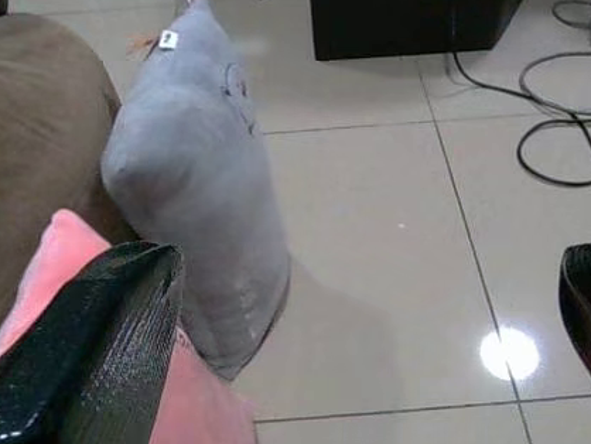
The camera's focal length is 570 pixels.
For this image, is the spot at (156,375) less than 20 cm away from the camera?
Yes.
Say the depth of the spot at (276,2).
I'd say 137.5 cm.
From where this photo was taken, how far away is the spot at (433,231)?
87.1 cm from the camera.
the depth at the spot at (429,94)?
Around 108.8 cm.
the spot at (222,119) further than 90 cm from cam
No.
